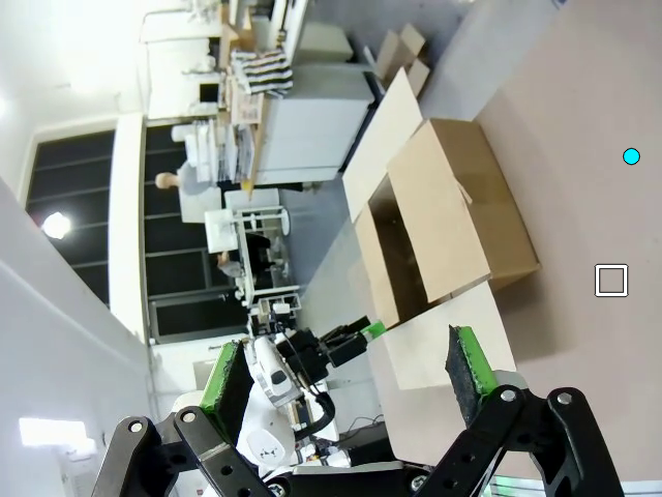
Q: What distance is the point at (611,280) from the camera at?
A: About 0.37m
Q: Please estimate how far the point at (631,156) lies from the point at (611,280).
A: About 0.15m
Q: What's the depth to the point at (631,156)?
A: About 0.32m
